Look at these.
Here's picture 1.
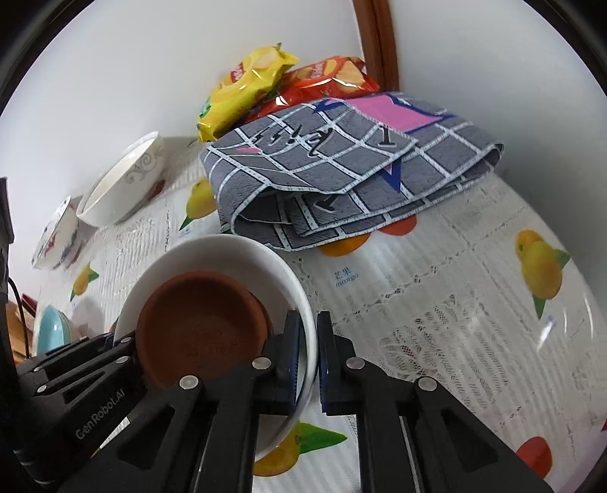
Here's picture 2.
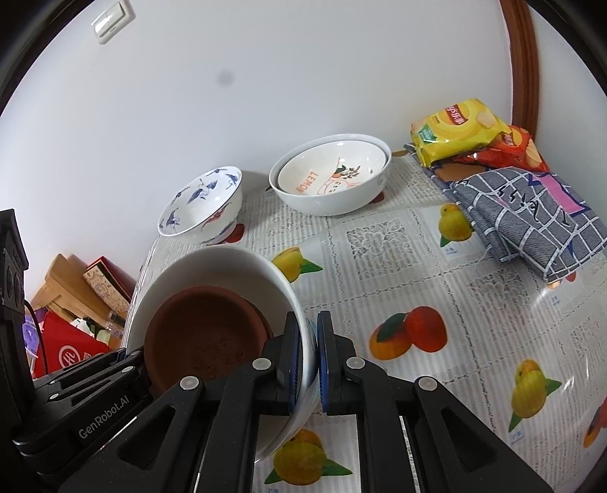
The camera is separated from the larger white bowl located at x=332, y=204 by 30 centimeters.
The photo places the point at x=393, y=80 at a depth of 32 centimeters.
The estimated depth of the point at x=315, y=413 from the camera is 19 centimeters.
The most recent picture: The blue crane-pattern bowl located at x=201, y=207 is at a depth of 44 centimeters.
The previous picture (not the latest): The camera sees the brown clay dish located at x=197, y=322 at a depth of 12 centimeters.
